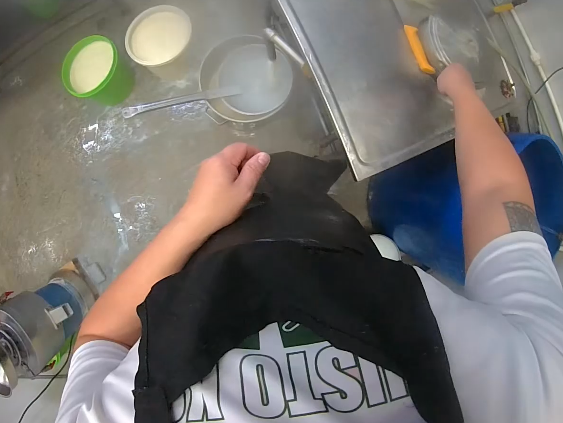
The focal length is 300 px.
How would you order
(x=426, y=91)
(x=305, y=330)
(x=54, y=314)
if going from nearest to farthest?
1. (x=305, y=330)
2. (x=426, y=91)
3. (x=54, y=314)

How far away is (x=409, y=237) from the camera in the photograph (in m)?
1.07

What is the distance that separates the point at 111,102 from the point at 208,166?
126.5 centimetres

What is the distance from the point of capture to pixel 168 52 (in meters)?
1.00

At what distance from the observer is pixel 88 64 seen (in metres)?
0.91

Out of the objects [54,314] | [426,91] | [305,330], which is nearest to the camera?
[305,330]

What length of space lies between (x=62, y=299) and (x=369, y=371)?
54.72 inches

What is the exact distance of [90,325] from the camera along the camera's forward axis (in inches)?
12.32

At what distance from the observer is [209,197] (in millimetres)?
346

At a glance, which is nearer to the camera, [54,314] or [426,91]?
[426,91]

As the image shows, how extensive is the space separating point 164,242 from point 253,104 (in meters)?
0.87

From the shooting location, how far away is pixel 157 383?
157 millimetres

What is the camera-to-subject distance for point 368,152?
0.65 m

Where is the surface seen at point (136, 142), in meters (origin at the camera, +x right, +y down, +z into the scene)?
(-0.709, -0.330, 1.284)

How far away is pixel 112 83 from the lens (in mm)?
1196

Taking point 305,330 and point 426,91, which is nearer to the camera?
point 305,330

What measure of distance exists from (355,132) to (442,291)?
50.5 centimetres

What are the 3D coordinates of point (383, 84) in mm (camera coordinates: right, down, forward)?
(251, -304, 637)

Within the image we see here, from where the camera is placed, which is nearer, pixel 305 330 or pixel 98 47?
pixel 305 330

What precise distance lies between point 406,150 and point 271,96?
60.4 centimetres

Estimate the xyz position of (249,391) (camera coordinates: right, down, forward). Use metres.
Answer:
(-0.018, 0.113, 0.158)

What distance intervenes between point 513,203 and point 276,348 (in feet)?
0.94

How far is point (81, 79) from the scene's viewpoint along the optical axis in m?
0.93
